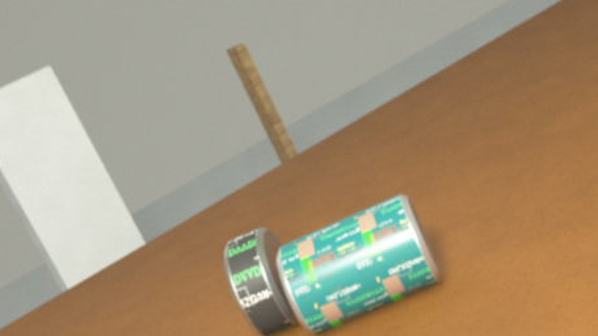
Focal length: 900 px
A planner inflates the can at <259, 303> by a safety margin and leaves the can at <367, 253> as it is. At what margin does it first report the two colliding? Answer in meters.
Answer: 0.010 metres
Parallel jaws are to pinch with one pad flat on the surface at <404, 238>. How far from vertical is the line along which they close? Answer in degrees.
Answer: 63°
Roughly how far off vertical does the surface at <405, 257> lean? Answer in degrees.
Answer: 5°
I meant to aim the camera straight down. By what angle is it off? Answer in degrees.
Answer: 78°
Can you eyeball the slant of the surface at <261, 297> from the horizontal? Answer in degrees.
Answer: 85°
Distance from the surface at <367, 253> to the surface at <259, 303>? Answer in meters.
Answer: 0.101 metres
